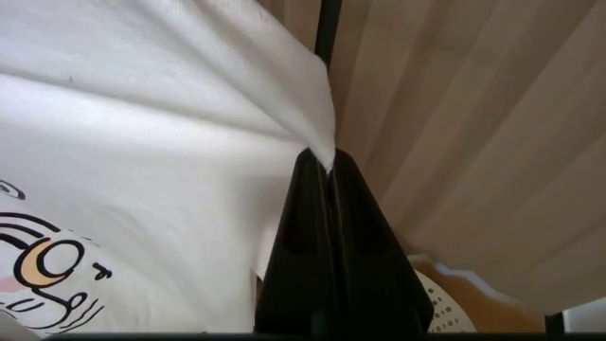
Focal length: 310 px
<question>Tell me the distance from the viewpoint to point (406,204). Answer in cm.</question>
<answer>approx. 113.1 centimetres</answer>
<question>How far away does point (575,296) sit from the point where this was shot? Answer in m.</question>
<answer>approx. 1.107 metres</answer>
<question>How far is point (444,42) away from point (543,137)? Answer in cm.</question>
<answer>approx. 35.0 centimetres</answer>
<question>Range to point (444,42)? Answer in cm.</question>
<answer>approx. 67.4 centimetres</answer>
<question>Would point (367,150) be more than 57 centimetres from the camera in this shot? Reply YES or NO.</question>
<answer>YES</answer>
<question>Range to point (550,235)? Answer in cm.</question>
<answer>approx. 97.8 centimetres</answer>
